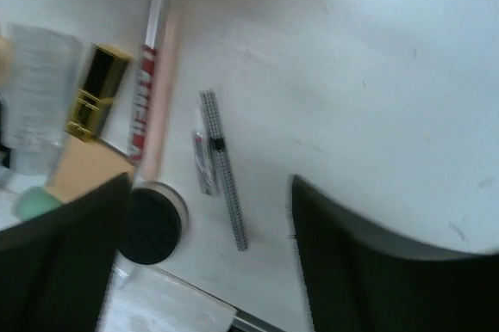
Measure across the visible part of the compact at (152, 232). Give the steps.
Real span ≈ 6.5 cm
Opposite edges: (145, 264), (164, 185)
Apparent span = √((164 − 145)² + (264 − 185)²) = 81 px
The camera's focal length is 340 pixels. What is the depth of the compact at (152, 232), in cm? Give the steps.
Distance = focal length × real span ÷ apparent span = 340 × 6.5 ÷ 81 = 27.3 cm
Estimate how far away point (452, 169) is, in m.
0.23
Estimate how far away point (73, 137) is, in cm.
27.9
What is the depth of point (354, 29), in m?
0.23
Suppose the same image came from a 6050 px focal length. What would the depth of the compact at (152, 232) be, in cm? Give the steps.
Distance = focal length × real span ÷ apparent span = 6050 × 6.5 ÷ 81 = 485.5 cm
